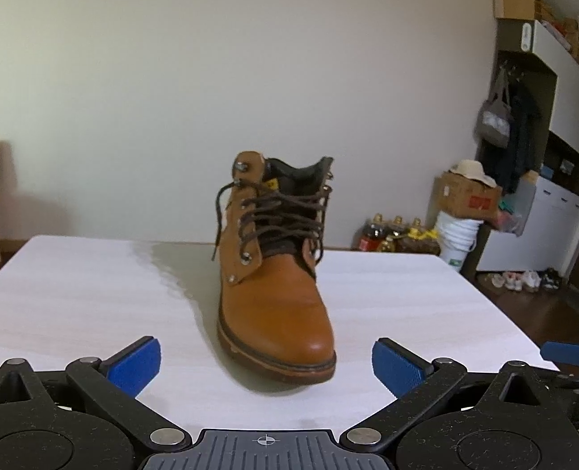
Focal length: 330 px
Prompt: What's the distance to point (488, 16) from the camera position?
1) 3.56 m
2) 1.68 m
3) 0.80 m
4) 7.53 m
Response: 2

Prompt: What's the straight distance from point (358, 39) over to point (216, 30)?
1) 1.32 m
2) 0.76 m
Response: 2

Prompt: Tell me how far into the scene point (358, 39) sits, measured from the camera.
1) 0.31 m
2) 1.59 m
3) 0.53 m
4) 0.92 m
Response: 2

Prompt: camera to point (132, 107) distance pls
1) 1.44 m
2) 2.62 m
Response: 1

